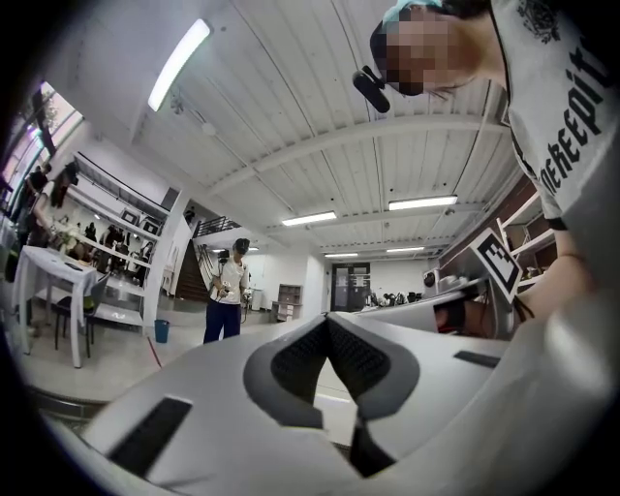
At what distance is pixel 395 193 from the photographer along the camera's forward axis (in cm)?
219.1

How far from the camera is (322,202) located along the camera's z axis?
2.610 metres

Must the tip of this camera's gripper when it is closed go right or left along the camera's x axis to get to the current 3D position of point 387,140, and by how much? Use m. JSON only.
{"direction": "right", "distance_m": 0.808}

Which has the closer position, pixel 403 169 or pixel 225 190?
pixel 403 169

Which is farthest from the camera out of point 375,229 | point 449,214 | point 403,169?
point 375,229

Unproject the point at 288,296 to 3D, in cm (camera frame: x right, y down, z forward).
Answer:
(-75.3, 135.2, 369.5)

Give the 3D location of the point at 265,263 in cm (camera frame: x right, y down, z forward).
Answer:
(-144.3, 52.0, 400.5)

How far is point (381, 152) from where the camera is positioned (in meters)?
1.555

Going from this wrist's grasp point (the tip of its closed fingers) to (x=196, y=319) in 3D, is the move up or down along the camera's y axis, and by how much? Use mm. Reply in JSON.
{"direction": "down", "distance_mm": 1310}

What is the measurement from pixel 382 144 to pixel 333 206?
1.401 meters

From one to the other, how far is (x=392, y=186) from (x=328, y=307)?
373.2 cm

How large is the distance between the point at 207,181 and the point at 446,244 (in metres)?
5.894

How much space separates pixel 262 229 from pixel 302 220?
1479 millimetres

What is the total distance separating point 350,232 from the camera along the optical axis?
356.3 centimetres

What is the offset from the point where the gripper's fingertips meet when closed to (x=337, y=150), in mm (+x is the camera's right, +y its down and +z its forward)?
(247, -1228, 1502)

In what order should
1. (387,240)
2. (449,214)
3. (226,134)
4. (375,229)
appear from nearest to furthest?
1. (226,134)
2. (449,214)
3. (375,229)
4. (387,240)

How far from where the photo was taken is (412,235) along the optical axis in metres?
3.512

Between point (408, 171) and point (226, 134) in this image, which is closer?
point (226, 134)

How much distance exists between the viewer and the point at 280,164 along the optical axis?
1.666 metres

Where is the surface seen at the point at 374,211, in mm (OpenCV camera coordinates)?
(1132, -671, 2734)

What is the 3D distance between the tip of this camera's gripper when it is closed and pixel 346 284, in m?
4.442

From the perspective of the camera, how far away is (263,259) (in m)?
4.063

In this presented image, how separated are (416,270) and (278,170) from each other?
14.683 feet

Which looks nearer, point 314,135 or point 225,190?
point 314,135

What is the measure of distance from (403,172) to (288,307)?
379.9 centimetres

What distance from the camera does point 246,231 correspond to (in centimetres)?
368.0

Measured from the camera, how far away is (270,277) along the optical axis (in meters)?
3.875
